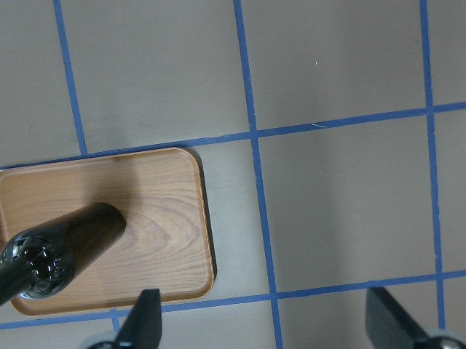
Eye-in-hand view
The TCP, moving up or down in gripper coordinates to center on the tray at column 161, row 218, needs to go 4.2 centimeters down.
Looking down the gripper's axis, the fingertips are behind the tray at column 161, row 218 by 32.7 centimeters.
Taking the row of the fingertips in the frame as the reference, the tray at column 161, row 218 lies above it.
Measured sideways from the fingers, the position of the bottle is 18.5 centimeters to the left.
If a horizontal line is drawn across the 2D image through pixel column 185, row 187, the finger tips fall below it.
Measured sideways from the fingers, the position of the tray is 12.2 centimeters to the left.
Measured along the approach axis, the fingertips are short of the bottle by 16.4 centimeters.
